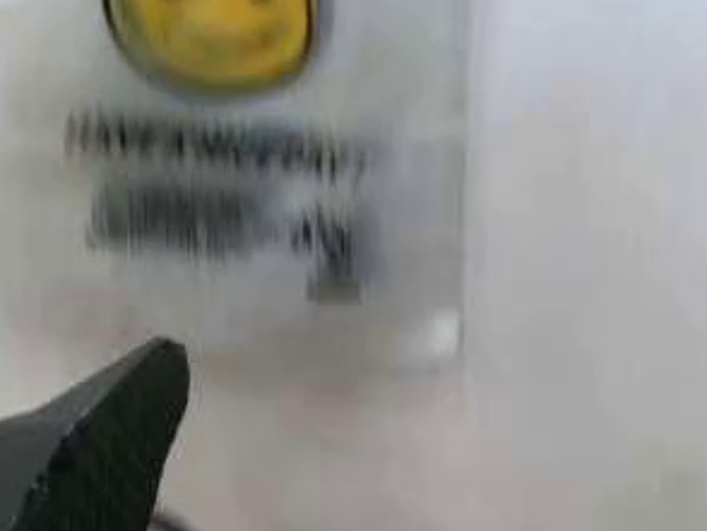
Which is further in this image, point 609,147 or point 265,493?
point 265,493

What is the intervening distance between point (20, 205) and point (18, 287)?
0.162ft

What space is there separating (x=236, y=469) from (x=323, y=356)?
117 mm

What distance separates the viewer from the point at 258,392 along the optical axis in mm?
578

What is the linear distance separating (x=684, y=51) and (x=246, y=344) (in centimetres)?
32.5

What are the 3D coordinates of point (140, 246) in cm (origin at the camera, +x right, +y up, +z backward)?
(-14.4, 0.8, -54.7)

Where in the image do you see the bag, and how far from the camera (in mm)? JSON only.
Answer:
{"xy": [222, 56], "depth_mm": 499}

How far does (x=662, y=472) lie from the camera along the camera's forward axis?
0.554 m

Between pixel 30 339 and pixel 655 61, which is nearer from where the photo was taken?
pixel 655 61

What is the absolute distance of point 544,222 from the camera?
1.689 ft

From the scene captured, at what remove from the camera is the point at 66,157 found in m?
0.537

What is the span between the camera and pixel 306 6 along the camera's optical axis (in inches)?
19.03

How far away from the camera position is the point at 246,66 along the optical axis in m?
0.499

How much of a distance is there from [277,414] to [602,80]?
0.291m

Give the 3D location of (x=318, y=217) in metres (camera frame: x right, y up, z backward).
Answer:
(-0.022, 0.023, -0.523)

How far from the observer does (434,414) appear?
571 millimetres

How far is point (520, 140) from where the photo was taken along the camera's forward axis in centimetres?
50.2
